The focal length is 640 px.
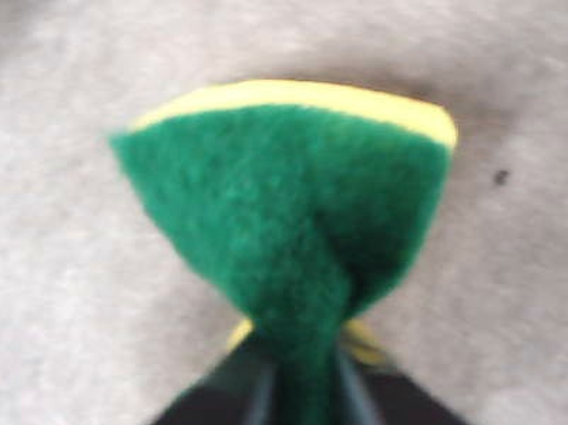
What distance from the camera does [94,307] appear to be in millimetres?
154

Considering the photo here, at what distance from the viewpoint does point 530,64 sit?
0.133 m

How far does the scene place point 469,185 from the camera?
13.7 cm

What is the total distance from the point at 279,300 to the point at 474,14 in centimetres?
7.4

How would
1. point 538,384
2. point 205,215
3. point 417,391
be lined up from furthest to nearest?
point 538,384 → point 205,215 → point 417,391

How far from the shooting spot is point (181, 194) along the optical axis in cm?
12.3

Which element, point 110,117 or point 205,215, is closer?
point 205,215

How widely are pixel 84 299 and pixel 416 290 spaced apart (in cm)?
7.8

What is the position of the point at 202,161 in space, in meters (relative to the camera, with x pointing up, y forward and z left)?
(0.010, 0.121, 0.015)

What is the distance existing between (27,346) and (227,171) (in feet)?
0.249

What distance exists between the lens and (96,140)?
0.491 ft

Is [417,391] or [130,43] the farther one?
[130,43]

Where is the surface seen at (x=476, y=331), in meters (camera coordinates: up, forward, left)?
(-0.026, 0.141, -0.042)

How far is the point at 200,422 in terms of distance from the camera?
0.286ft

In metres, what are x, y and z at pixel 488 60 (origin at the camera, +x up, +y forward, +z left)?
(0.032, 0.134, -0.043)

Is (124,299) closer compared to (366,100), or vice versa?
(366,100)

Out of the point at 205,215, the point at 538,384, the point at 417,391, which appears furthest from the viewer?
the point at 538,384

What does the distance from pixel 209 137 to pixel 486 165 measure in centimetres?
5.9

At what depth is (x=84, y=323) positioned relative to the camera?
0.508 ft

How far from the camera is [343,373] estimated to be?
10.6cm

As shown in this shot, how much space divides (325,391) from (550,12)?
8.9 cm

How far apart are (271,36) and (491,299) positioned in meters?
0.075

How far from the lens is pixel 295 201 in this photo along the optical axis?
0.371 feet
